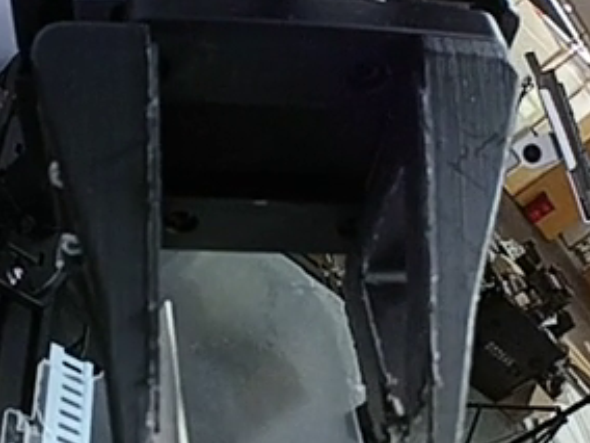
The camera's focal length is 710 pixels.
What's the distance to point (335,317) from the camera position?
About 93.1 cm.
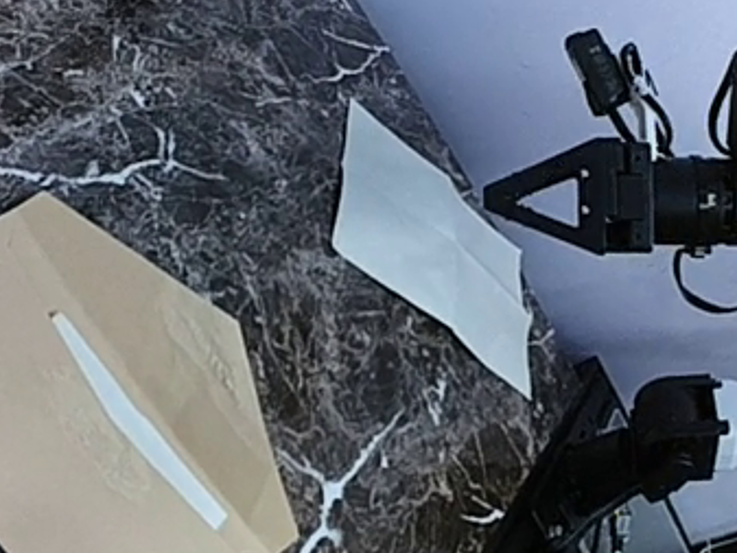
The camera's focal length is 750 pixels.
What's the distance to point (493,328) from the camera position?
About 66.5 cm.
